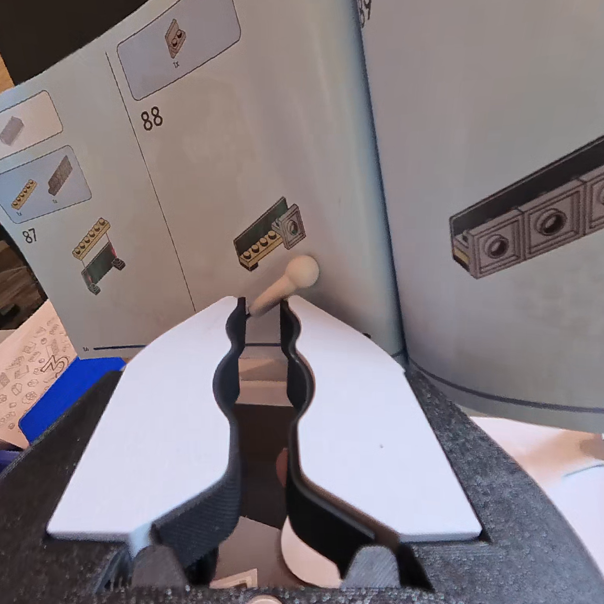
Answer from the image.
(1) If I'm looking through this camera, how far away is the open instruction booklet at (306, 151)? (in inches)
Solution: 4.8 inches
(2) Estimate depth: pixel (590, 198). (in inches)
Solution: 3.4 inches
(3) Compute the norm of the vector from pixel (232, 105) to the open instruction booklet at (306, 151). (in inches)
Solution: 1.2 inches
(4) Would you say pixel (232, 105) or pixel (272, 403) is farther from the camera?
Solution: pixel (272, 403)
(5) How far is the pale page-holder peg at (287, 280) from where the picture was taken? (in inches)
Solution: 5.2 inches
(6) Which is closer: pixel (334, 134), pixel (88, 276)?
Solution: pixel (334, 134)
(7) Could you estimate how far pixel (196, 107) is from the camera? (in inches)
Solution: 5.5 inches
